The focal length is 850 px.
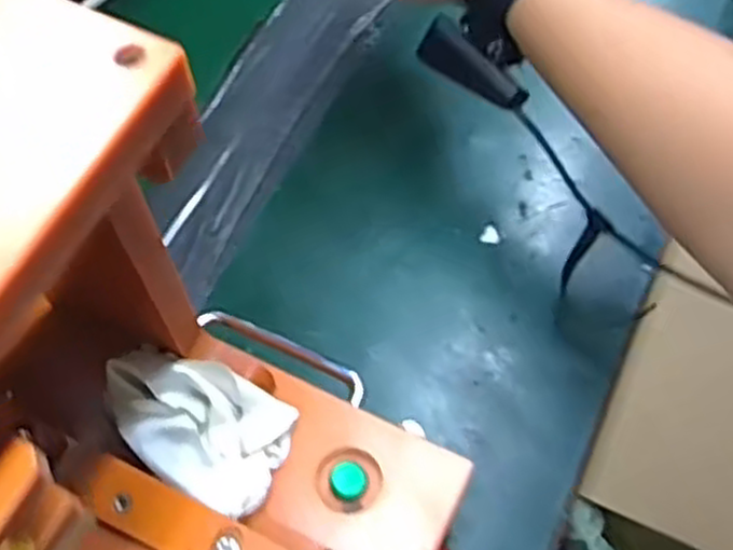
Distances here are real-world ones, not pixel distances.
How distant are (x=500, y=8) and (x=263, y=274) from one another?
9.06 inches

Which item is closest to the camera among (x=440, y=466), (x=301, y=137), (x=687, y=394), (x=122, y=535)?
(x=122, y=535)

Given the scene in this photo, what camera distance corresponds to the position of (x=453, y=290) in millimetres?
567

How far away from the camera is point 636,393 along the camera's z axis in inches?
29.53

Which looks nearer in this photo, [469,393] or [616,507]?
[469,393]

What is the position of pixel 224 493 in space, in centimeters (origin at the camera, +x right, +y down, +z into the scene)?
(-6.1, 9.3, 36.3)

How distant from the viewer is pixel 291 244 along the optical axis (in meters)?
0.582

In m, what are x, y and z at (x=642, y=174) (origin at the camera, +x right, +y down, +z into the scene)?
(0.139, -0.051, 0.423)

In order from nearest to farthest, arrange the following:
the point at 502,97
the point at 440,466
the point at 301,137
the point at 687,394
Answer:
the point at 440,466 < the point at 502,97 < the point at 301,137 < the point at 687,394

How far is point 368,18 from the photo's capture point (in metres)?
0.678

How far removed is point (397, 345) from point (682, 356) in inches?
11.82

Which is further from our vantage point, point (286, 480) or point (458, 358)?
point (458, 358)

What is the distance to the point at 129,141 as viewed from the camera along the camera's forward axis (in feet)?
0.627

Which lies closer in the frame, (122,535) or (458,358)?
(122,535)

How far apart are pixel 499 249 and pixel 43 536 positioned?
0.413 m

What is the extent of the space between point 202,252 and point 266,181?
71 millimetres

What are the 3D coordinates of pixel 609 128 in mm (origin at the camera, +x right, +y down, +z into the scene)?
(124, -75, 432)

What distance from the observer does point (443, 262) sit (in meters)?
0.578

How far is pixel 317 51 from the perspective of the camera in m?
0.655

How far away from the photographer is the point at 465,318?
0.560 m

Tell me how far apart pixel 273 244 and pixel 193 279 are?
59mm

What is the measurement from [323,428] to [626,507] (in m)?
0.464

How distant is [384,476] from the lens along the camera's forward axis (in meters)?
0.392
